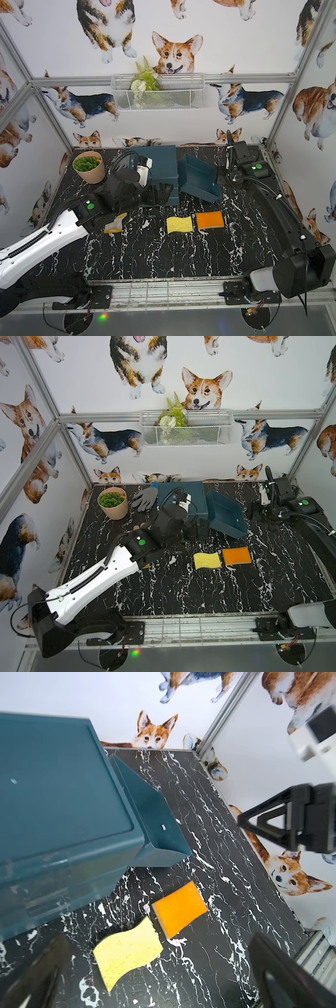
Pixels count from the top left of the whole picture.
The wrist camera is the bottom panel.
Can you tell me the distance from the gripper's fingers to the yellow wavy sponge located at (128,952) (cm)?
27.3

